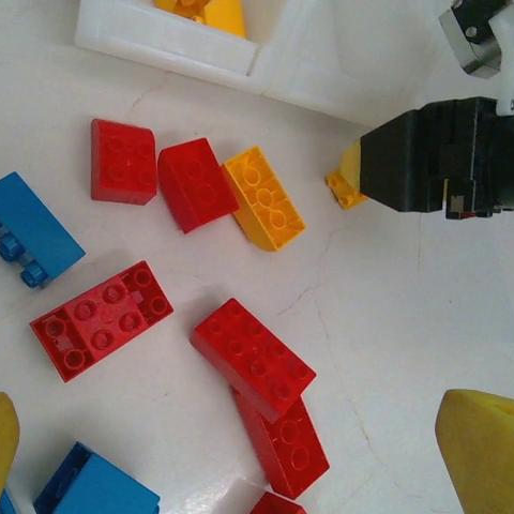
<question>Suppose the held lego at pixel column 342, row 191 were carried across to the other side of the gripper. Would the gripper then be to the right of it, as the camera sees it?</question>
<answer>Yes.</answer>
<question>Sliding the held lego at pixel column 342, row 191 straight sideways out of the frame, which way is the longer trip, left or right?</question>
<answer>Left.</answer>
